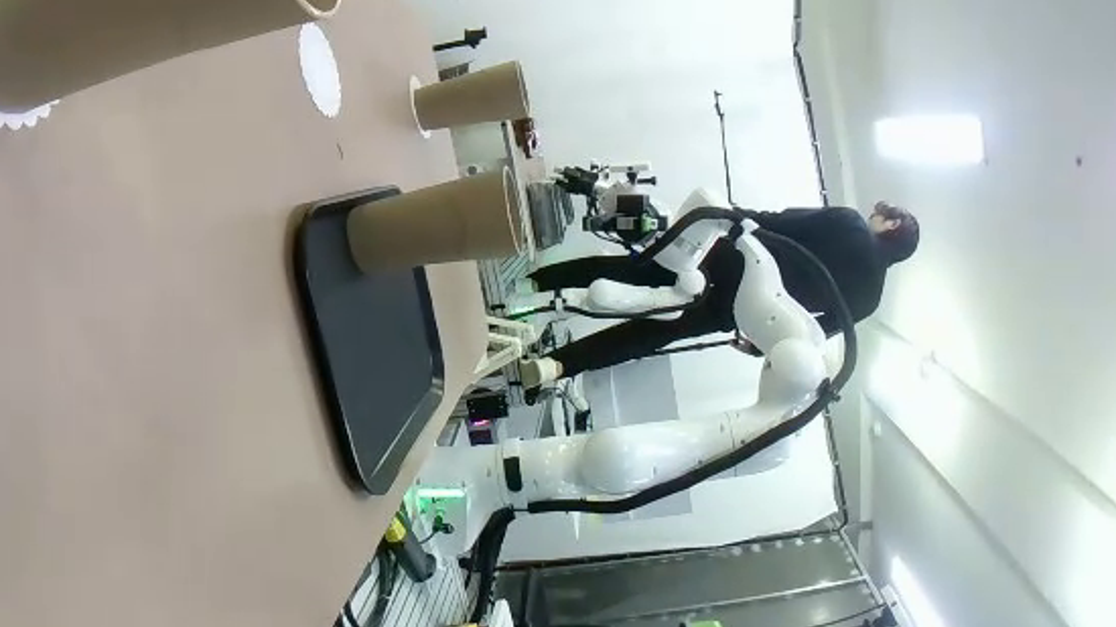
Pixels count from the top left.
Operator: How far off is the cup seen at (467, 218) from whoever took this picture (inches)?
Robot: 24.6in
